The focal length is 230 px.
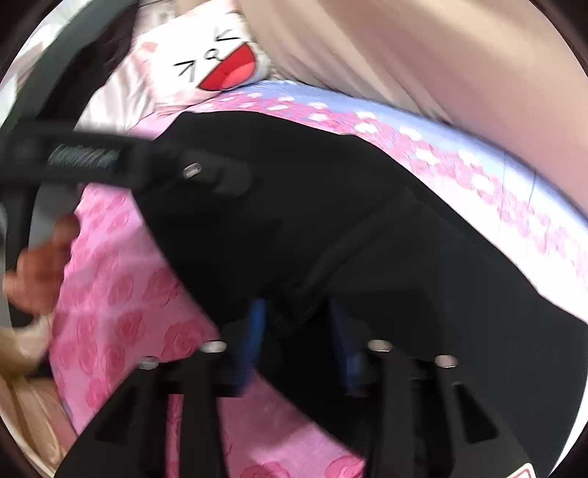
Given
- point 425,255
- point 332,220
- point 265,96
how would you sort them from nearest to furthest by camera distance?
point 425,255 < point 332,220 < point 265,96

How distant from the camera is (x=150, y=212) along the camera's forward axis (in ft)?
0.728

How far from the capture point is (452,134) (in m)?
0.305

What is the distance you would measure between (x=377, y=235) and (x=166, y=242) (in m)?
0.189

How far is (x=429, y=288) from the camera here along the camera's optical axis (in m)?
0.139

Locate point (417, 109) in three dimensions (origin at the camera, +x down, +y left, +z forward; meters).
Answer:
(-0.271, -0.240, 0.337)

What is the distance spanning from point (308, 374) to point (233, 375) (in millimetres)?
66

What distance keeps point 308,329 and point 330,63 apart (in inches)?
20.46

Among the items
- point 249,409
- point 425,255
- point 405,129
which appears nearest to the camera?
point 249,409

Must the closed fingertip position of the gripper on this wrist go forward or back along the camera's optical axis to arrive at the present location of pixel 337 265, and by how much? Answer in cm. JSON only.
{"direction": "forward", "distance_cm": 2.9}

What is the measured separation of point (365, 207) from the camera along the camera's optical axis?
19.2cm

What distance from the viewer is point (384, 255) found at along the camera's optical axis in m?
0.160

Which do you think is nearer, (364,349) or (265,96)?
(364,349)

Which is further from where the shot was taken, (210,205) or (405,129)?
(405,129)

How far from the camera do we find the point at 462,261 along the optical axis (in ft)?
0.478

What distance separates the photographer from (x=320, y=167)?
22.8 centimetres

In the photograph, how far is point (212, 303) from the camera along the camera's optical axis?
155mm

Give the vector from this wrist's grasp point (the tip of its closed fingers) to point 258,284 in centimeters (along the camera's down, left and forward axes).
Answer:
(-1.1, 2.7, 3.2)

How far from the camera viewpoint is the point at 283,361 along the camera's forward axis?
0.407ft

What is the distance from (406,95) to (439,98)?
0.074 meters

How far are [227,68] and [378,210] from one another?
614mm

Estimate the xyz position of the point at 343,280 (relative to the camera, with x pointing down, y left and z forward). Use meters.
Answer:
(0.022, -0.033, 0.152)

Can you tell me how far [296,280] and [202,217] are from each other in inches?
4.47

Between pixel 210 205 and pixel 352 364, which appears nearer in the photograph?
pixel 352 364

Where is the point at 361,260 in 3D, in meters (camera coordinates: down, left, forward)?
(0.009, -0.048, 0.160)

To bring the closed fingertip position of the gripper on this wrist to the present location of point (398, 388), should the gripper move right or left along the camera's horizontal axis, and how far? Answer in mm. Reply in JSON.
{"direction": "right", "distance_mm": 30}

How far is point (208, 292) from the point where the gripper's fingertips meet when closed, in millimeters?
73
